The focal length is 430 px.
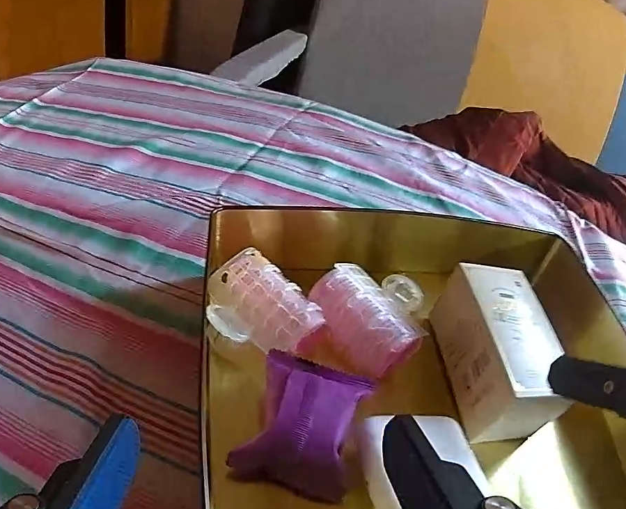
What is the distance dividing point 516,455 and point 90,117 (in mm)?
516

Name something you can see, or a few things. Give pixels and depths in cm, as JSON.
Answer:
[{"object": "crumpled rust-red fabric", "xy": [583, 173], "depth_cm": 58.1}]

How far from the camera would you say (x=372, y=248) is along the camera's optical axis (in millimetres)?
291

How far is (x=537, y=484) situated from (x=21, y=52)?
1013 millimetres

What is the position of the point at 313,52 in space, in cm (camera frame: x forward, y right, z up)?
(94.9, 1.2, 48.5)

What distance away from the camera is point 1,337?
0.20 meters

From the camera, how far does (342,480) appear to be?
17.5 cm

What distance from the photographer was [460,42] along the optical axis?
855mm

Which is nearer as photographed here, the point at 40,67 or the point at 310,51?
the point at 40,67

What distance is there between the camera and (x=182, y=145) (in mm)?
402

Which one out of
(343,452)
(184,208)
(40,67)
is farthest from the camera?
(40,67)

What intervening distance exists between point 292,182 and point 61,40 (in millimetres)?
783

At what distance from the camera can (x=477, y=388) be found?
0.701 feet

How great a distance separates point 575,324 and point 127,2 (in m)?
1.15

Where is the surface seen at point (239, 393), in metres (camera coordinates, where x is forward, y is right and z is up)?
(0.214, -0.038, -0.073)

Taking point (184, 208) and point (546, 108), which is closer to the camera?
point (184, 208)

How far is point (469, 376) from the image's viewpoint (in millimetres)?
222

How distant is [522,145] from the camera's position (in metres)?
0.58
